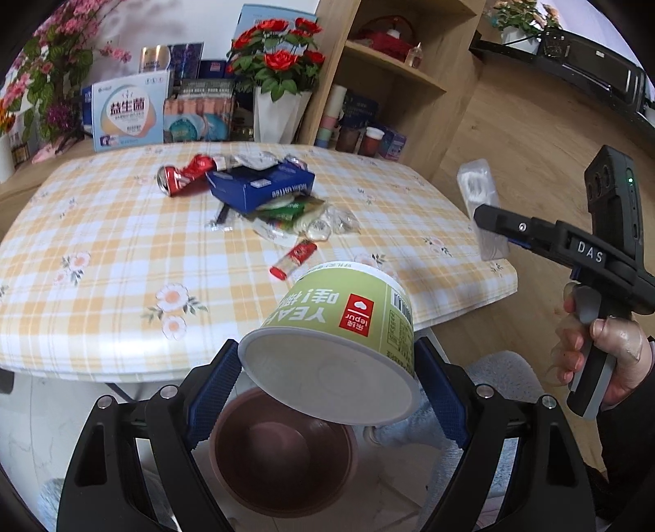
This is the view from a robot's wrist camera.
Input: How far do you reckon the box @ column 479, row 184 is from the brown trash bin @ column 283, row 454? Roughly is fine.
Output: 68cm.
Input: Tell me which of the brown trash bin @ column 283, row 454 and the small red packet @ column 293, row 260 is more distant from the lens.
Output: The brown trash bin.
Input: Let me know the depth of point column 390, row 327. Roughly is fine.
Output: 9cm.
